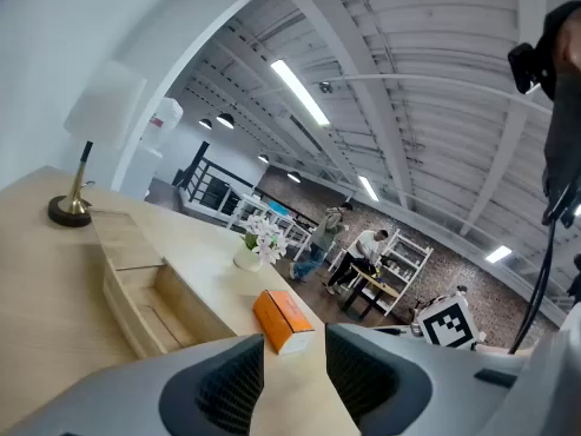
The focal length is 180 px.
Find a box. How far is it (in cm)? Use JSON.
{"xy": [289, 332], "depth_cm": 36.2}
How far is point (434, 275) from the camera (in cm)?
384.6
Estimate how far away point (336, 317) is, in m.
2.62
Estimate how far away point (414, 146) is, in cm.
243.8
